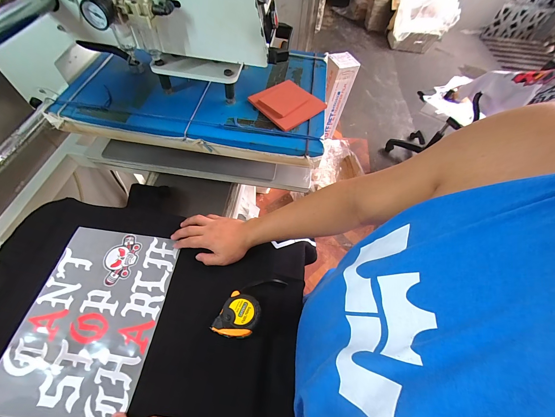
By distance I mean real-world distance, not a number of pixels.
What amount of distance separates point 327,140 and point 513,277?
163.8cm

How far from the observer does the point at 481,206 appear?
19.4 centimetres

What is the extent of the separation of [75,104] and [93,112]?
47mm

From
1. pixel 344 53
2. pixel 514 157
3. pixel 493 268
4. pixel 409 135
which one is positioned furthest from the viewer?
pixel 409 135

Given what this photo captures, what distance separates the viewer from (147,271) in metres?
0.476

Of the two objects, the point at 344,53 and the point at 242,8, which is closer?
the point at 242,8

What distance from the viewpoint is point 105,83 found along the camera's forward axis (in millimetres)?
582

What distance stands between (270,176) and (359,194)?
0.305 meters

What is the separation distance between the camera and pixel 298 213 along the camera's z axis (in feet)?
1.447

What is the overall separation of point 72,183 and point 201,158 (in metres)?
0.697

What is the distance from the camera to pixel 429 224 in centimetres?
22.4

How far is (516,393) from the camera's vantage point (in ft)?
0.444

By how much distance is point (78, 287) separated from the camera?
45.1 cm

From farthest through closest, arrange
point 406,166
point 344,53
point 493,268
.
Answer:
point 344,53, point 406,166, point 493,268

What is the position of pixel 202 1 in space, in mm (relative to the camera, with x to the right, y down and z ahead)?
(-129, -354, 423)

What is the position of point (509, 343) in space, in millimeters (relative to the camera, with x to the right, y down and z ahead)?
(136, 79, 146)

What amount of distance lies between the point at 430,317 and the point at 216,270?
0.389 m

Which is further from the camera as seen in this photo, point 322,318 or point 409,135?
point 409,135

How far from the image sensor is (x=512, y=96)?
1.214 meters

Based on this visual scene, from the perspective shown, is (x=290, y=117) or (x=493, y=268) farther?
(x=290, y=117)

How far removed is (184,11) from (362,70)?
8.181ft

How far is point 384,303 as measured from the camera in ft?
0.792

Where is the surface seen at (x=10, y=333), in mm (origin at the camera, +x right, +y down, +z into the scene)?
(-450, 211, 407)
